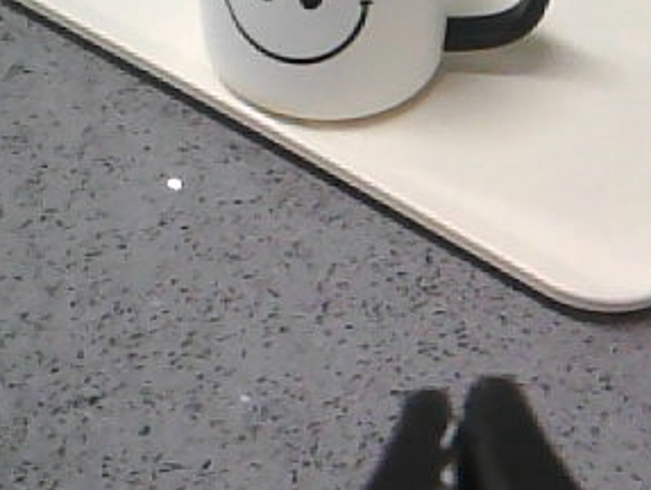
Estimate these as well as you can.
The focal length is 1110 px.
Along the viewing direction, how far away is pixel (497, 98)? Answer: approx. 40.0 cm
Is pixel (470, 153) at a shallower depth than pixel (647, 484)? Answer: no
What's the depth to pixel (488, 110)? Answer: approx. 39.5 cm
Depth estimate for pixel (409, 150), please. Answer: approx. 38.2 cm
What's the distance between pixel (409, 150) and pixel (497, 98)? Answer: approx. 4.4 cm
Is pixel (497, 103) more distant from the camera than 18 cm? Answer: yes
